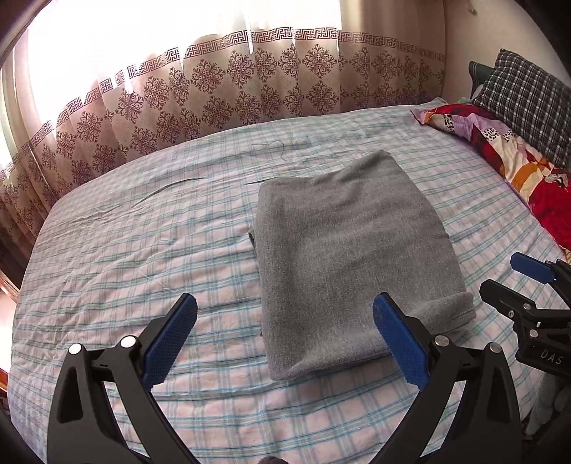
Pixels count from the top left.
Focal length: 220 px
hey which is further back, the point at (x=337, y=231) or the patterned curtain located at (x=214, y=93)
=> the patterned curtain located at (x=214, y=93)
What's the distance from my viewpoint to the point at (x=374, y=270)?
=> 20.5 cm
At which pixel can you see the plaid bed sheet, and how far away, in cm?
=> (x=143, y=250), 31.0 cm
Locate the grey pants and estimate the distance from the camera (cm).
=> (x=353, y=257), 21.6 cm
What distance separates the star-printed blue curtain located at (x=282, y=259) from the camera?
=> star-printed blue curtain not visible
